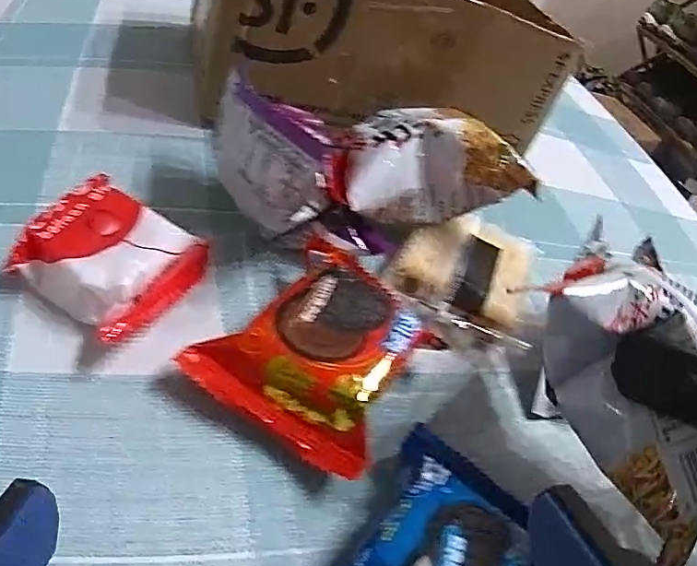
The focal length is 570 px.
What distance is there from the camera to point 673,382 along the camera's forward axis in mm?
184

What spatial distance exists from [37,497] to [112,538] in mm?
85

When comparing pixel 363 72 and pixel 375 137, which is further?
pixel 363 72

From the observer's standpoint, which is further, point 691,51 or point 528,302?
point 691,51

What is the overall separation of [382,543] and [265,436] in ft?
0.196

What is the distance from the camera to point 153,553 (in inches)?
6.24

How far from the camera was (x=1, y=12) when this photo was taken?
0.382 metres

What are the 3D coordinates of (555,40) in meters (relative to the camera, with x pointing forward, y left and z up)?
(0.314, -0.130, 0.151)

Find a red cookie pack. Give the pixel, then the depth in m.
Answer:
[309,362], 0.194 m

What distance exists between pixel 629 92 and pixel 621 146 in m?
1.703

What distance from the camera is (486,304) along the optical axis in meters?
0.271

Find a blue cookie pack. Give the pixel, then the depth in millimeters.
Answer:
(433, 565), 165 millimeters

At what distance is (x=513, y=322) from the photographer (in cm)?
27.8

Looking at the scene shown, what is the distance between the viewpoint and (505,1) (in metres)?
0.394

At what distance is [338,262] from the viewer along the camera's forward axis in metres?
0.231

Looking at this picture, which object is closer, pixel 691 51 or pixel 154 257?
pixel 154 257

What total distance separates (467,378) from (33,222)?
0.656 feet

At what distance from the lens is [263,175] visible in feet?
0.757

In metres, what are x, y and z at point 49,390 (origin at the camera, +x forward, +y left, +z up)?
(0.184, 0.109, -0.038)
